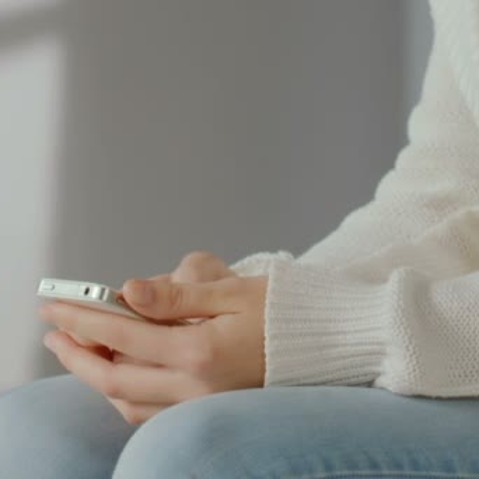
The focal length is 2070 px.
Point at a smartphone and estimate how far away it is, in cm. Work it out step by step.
Position in the image: (87, 296)
Opposite edges: (39, 283), (147, 320)
Span in pixels = √((147 - 39)² + (320 - 283)²) = 114 px
True span ≈ 8.5 cm
Depth = focal length × true span / span in pixels = 2070 × 8.5 / 114 = 154.3 cm
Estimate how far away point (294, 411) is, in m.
1.379
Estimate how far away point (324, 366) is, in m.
1.503
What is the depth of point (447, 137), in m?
1.988
